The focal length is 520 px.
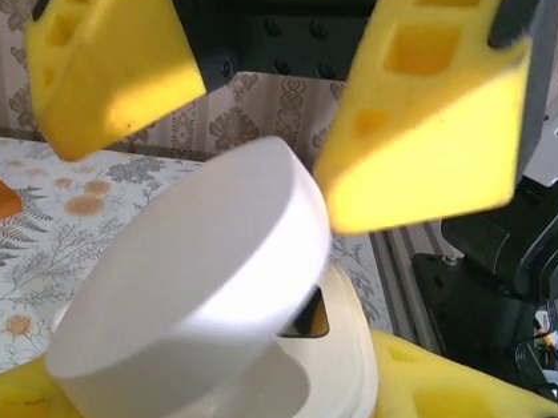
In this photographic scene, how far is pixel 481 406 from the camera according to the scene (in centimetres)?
7.1

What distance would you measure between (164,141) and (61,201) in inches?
7.94

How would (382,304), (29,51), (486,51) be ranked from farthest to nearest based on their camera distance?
(382,304) → (29,51) → (486,51)

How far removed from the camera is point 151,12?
138 mm

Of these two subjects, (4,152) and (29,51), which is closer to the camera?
(29,51)

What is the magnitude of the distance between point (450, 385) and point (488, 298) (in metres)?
0.366

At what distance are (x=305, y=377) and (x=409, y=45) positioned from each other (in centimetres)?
5.7

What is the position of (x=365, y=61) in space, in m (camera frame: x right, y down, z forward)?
(0.014, -0.025, 0.087)

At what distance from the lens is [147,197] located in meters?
0.570

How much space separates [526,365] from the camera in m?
0.425

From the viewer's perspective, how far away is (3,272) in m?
0.436

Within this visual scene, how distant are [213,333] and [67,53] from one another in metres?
0.095

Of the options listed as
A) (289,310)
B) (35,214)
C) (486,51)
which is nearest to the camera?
(289,310)

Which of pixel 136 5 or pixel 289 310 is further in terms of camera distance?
pixel 136 5

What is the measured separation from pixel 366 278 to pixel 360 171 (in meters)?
0.437

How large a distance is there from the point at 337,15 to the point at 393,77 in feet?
0.244

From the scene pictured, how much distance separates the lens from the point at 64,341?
62 millimetres

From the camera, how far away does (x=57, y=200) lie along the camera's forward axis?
540mm

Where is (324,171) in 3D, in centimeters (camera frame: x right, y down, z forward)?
(0.7, -0.6, 8.3)

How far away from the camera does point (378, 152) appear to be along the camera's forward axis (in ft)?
0.264

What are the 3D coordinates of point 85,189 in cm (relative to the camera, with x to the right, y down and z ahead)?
(-21.7, -2.2, 56.6)

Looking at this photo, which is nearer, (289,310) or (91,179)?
(289,310)

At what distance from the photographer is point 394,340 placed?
3.30 inches
